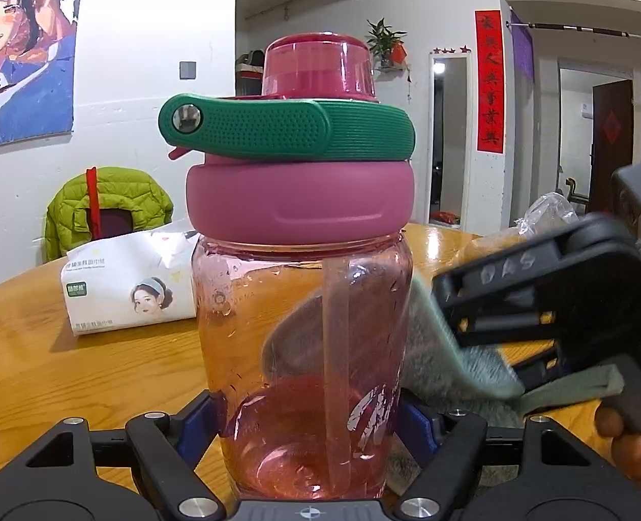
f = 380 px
How far do you reckon the spot at pixel (289, 274) is from the spot at pixel (114, 97)? [mm] Digits only.
Answer:
1614
Tell me how far into the scene the spot at pixel (456, 495) sits, measured from the camera. [mm] Digits only.
Answer:
60
Please identify which of the spot at pixel (239, 403) and the spot at pixel (223, 29) is nearest the camera.
Answer:
spot at pixel (239, 403)
What depth does the camera see the spot at pixel (171, 490) at? [mm] Digits only.
Answer:
60
quick check: the spot at pixel (459, 36) or the spot at pixel (114, 97) closer to cam?
Answer:
spot at pixel (114, 97)
Estimate the camera's range to the spot at pixel (289, 274). [mm] Digits only.
Answer:
92
What is the Euclidean distance between the spot at pixel (223, 29) and the spot at pixel (171, 490)? [mm] Digits only.
Answer:
2010
If you stretched a string from the spot at pixel (239, 403) straight to the spot at pixel (456, 495), how long would it be? [mm] Digits only.
Answer:
69
